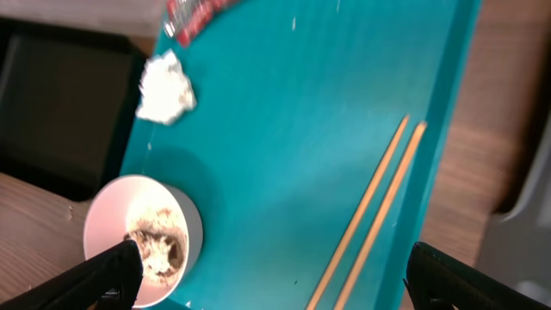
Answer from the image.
### Which way must you shift to be aligned with the teal tray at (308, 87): left or right?
right

### After a 36 cm push forward along its pointing axis, is the end effector still shy of the teal tray? Yes or no?
no

